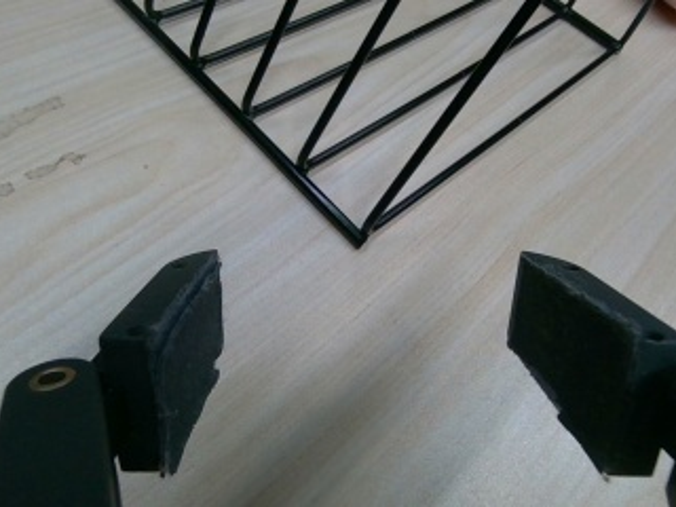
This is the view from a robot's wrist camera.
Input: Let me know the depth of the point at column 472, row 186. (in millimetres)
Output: Its depth is about 177 millimetres.
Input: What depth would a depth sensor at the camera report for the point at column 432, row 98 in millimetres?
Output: I'd say 197 millimetres.
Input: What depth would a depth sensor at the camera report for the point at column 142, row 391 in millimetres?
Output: It's roughly 66 millimetres from the lens.
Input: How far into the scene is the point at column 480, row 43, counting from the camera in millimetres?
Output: The depth is 223 millimetres.
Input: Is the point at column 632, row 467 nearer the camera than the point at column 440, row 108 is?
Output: Yes.
